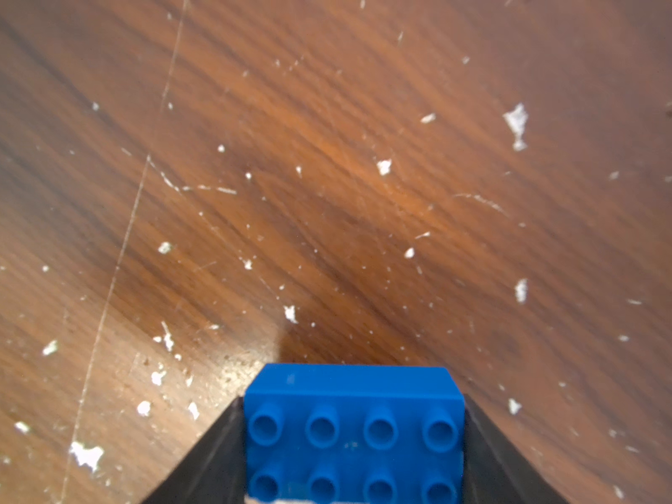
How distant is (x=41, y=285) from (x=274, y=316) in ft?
0.308

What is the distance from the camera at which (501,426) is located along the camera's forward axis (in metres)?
0.112

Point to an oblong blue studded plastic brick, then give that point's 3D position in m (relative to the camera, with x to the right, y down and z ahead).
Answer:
(355, 418), at (0.005, 0.042, 0.075)

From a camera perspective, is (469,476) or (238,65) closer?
(469,476)

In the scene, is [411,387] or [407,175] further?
[407,175]

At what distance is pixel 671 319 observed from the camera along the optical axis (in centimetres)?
10.8

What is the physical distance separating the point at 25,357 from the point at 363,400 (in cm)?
14.0

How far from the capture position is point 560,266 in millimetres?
109

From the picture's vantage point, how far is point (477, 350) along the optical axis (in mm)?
111

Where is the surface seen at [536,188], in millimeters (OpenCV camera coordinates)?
(78, -23, 108)

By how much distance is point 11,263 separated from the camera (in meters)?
0.116

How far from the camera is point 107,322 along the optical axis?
116mm

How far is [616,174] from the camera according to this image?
4.20 inches

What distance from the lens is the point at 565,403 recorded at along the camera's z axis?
11.0 cm

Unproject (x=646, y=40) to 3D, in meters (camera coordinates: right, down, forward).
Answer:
(0.118, -0.076, 0.104)

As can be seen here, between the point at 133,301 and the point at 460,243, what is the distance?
0.132 m

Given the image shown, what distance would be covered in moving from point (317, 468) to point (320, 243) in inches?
2.66

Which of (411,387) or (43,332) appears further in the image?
(43,332)
